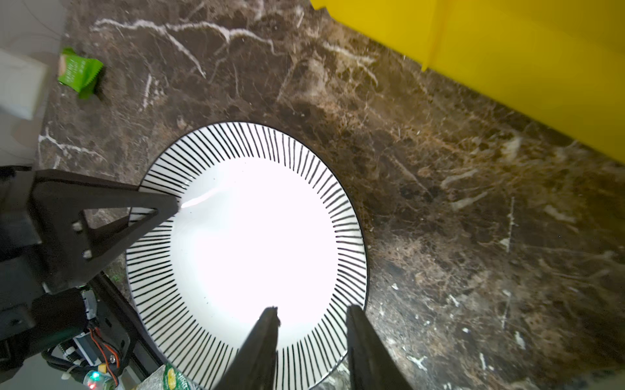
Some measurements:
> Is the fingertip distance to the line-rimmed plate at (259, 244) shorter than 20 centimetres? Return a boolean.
true
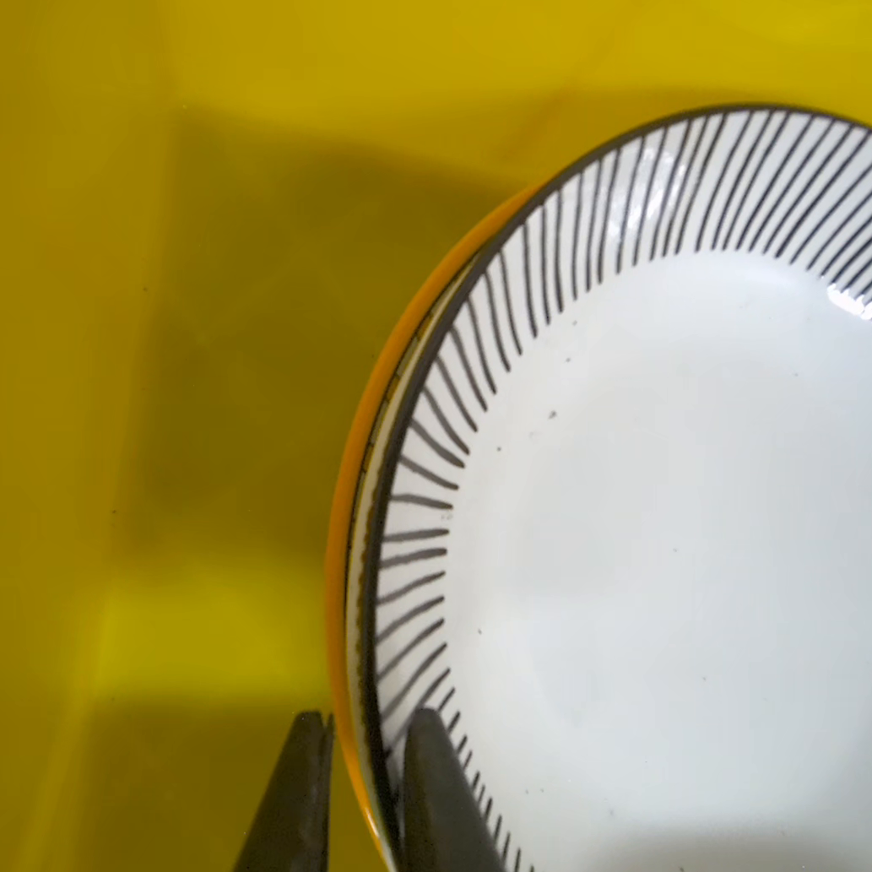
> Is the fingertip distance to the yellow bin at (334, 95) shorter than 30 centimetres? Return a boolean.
true
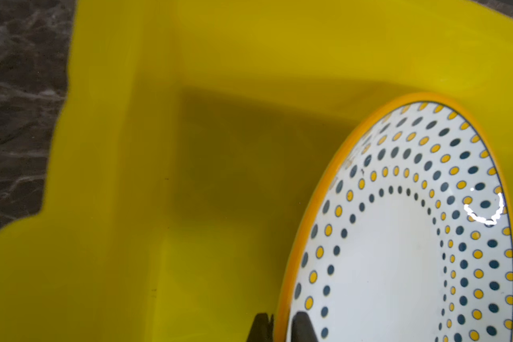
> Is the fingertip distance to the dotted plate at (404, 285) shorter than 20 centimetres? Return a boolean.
true
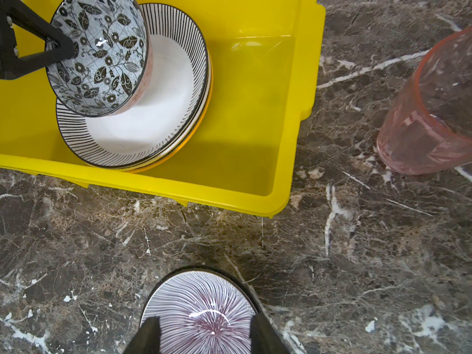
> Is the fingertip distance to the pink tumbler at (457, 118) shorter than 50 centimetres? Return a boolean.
true
